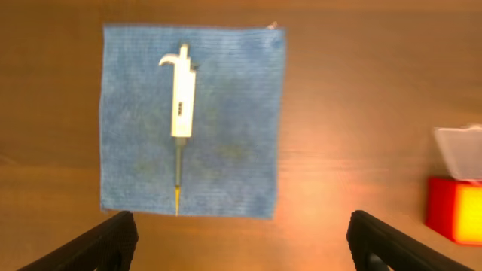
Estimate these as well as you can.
<question>How wide must the gripper open to fit around the blue cloth? Answer in a sentence.</question>
<answer>I'd put it at 29.3 cm.</answer>
<question>Please report the distance between the lens and the pipette. Answer in a sentence.</question>
<answer>Its depth is about 37.5 cm.</answer>
